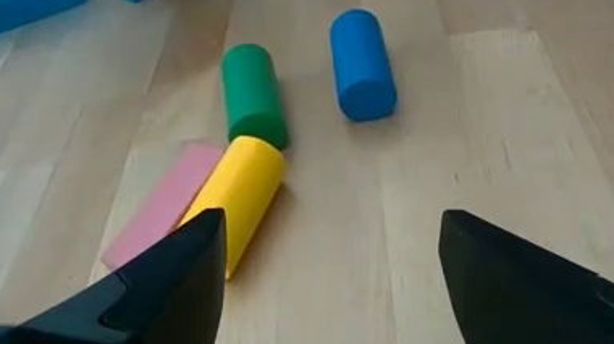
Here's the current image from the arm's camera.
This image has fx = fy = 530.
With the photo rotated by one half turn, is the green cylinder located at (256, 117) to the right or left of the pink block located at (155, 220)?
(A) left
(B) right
(A) left
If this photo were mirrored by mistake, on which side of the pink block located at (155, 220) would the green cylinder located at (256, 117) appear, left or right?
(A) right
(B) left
(B) left
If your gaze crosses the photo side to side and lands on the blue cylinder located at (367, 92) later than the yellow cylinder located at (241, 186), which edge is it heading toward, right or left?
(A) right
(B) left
(A) right
